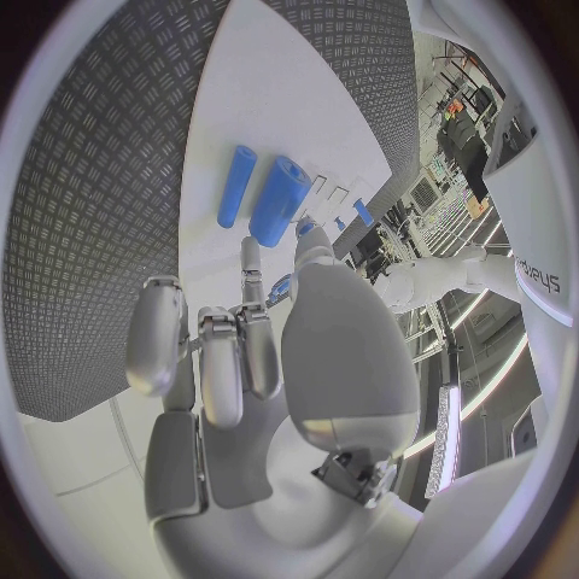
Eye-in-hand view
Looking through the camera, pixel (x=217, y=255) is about 0.162 meters away.
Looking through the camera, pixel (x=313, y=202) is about 0.168 meters away.
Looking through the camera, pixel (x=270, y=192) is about 0.112 meters away.
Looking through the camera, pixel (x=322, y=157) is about 0.137 meters away.
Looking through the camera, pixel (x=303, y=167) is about 0.134 meters away.
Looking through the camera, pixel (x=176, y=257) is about 0.129 meters away.
